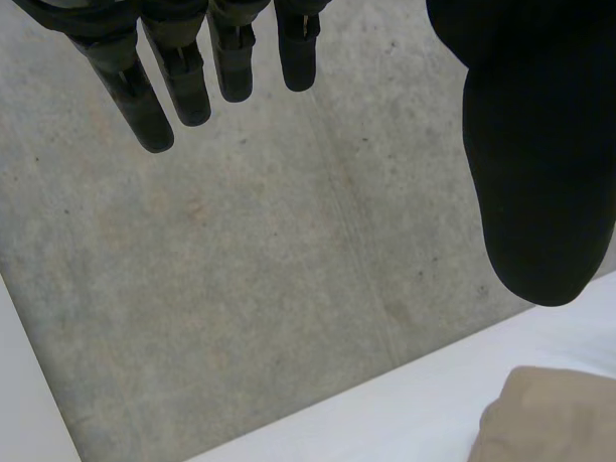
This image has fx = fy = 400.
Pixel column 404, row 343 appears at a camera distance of 74.5 centimeters.
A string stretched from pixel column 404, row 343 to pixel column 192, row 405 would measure 39.9 centimeters.
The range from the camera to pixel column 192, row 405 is 67.8 centimeters.
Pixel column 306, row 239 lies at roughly 70.8 centimeters from the camera.
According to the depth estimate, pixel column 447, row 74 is 75.0 centimeters from the camera.
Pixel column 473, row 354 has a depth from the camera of 71.4 centimeters.
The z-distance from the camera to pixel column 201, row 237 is 67.5 centimeters.
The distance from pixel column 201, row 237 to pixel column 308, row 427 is 37.0 centimeters.
